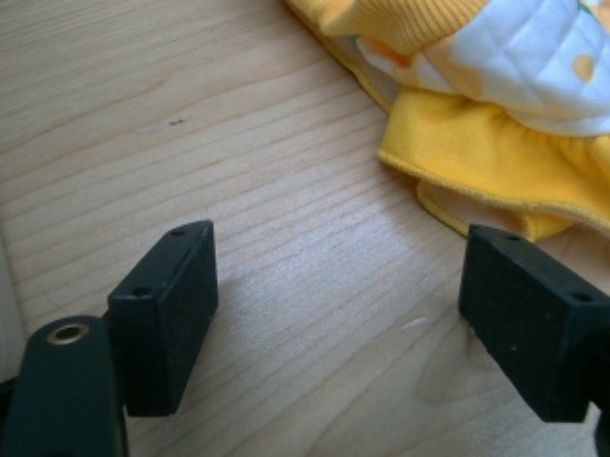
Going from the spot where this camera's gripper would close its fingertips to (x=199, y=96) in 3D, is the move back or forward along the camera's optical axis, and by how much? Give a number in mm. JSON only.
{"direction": "forward", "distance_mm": 29}

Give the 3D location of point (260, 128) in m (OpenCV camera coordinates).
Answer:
(-0.015, -0.033, 0.136)

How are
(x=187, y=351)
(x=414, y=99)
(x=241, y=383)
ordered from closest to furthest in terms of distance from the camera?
(x=187, y=351), (x=241, y=383), (x=414, y=99)

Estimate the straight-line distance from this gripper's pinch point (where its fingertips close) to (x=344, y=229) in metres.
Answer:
0.009

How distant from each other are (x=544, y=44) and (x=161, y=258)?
0.101 meters

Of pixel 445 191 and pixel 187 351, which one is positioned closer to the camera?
pixel 187 351

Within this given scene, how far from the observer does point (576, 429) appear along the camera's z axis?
0.294ft

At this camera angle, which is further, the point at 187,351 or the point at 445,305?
the point at 445,305

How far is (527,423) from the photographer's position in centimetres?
9.5

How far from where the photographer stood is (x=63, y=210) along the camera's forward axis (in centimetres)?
11.9

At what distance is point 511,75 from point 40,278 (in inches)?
5.17

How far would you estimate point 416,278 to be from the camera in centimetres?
11.1

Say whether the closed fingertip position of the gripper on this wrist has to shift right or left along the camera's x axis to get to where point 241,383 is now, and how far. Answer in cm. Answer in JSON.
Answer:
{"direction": "left", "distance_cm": 2.3}

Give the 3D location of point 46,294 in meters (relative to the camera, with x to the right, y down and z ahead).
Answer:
(-0.067, 0.017, 0.106)

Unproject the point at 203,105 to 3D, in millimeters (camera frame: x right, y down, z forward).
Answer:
(-35, -42, 140)

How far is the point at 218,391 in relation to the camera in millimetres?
96

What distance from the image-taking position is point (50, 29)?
0.520 feet

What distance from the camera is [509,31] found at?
98 mm

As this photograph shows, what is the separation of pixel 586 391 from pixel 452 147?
67mm

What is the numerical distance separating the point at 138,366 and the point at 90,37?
0.144 meters

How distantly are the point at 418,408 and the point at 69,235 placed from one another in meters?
0.103

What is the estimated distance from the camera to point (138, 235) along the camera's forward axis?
0.379 feet

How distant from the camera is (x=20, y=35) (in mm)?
157

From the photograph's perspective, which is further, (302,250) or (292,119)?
(292,119)

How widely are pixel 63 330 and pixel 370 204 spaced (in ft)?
0.280

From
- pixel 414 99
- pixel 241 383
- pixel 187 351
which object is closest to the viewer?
pixel 187 351

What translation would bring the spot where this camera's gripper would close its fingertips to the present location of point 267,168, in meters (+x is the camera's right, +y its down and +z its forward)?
(-0.020, -0.026, 0.014)
